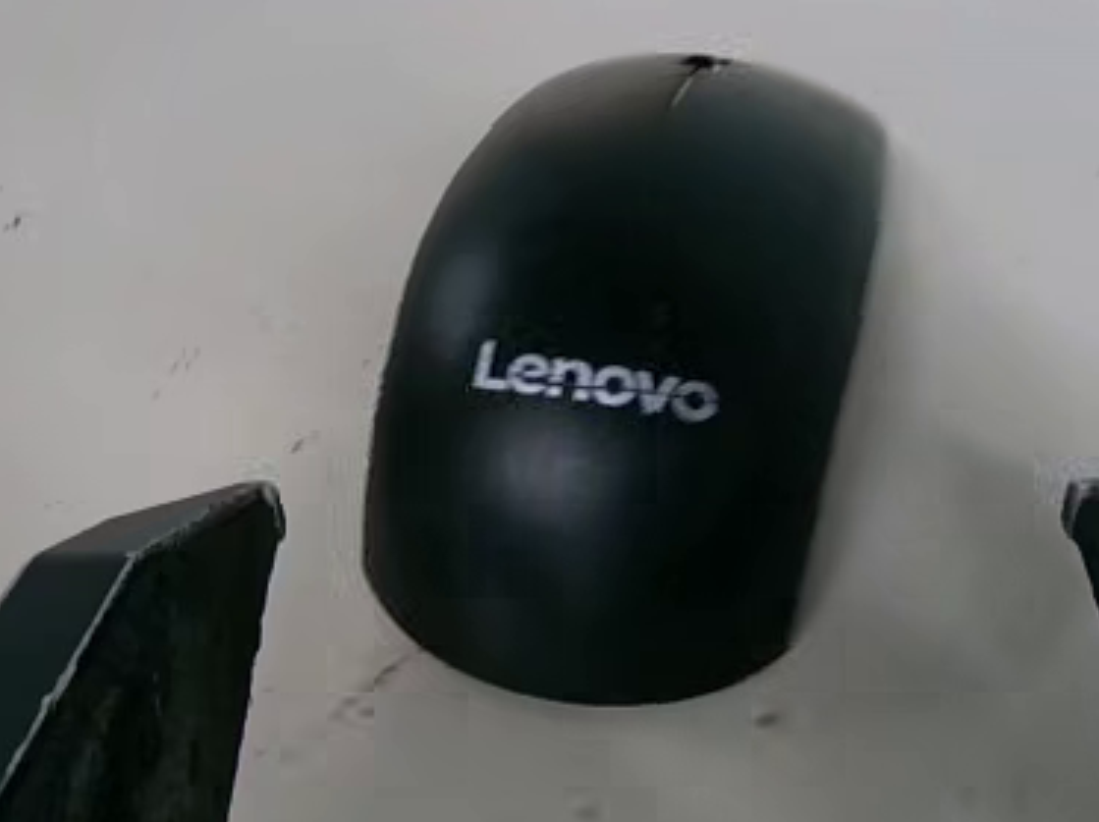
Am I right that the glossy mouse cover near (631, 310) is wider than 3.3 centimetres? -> yes
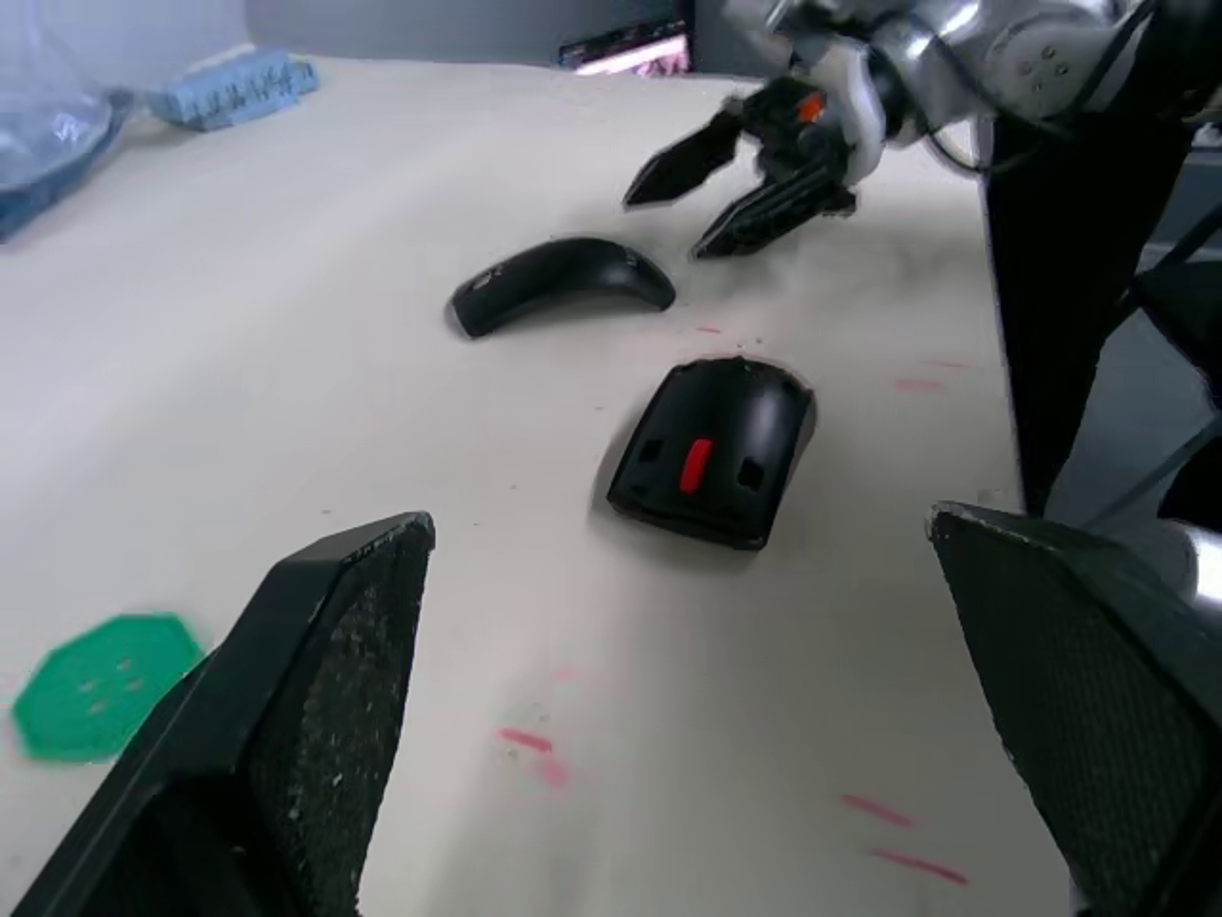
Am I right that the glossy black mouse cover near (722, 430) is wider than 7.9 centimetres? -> no
